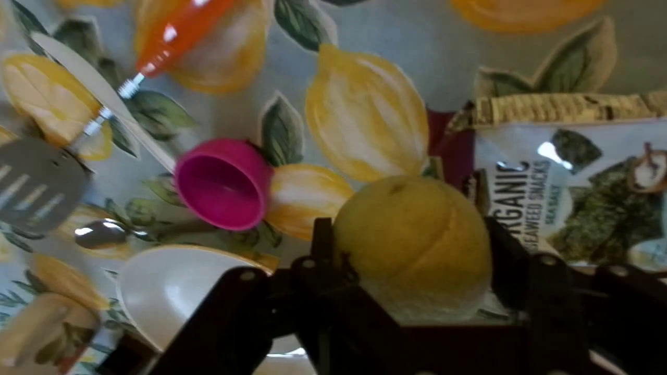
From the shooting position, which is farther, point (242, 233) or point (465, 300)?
point (242, 233)

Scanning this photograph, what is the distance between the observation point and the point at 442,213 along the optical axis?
0.453 feet

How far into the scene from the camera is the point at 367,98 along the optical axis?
0.211 m

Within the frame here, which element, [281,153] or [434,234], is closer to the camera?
[434,234]

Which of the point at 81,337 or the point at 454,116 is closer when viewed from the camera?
the point at 454,116

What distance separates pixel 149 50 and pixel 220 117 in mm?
52

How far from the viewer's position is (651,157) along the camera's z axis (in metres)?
0.191

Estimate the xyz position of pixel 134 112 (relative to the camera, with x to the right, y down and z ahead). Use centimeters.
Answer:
(-13.2, -5.1, 25.2)

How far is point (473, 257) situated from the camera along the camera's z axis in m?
0.134

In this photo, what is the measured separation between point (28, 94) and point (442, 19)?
276mm

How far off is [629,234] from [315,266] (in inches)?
8.04

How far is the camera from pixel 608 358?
0.113m

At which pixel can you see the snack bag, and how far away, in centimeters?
[568, 187], 21.1 centimeters

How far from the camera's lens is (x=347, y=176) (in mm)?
243

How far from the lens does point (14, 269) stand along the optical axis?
16.79 inches

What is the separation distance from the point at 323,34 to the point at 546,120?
11.7 cm

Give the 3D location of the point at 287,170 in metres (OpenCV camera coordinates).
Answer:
(-0.032, -0.013, 0.252)

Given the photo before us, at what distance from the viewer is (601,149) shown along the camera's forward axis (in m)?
0.193
